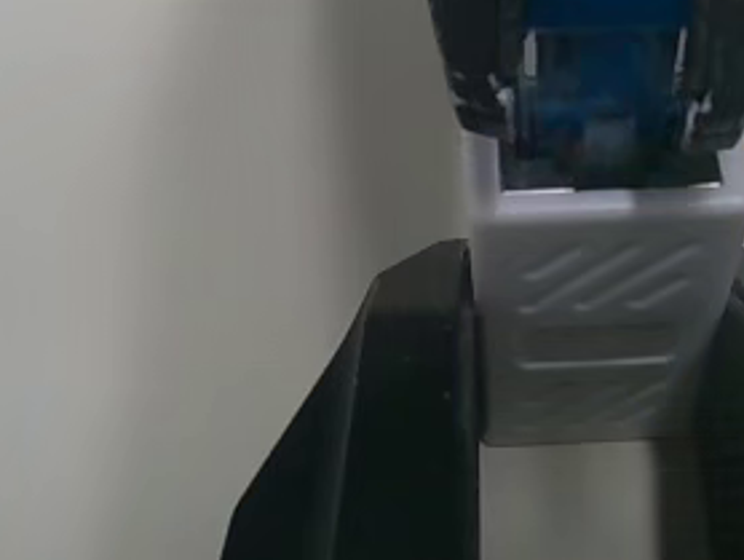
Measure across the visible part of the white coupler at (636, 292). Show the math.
Real span ≈ 1.9 cm
Edges: (475, 292), (729, 292)
Span in the image = 729 - 475 = 254 px
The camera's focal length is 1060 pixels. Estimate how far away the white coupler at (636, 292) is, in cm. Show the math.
Depth = focal length × real span / span in the image = 1060 × 1.9 / 254 = 7.9 cm
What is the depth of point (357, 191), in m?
0.111
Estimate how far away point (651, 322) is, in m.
0.080
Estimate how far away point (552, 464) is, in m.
0.094
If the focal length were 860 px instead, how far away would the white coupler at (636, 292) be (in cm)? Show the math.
Depth = focal length × real span / span in the image = 860 × 1.9 / 254 = 6.4 cm
